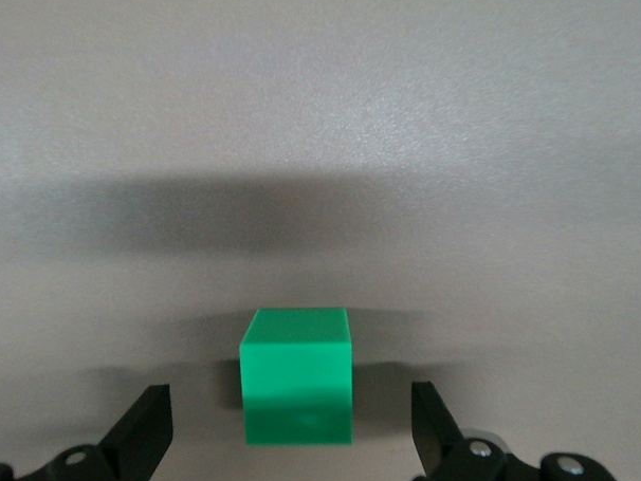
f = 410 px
pixel (144, 32) depth (from camera) (inches): 5.7
pixel (198, 148) observed depth (inches): 6.0
point-to-point distance pixel (400, 25)–pixel (611, 69) (inches): 3.1
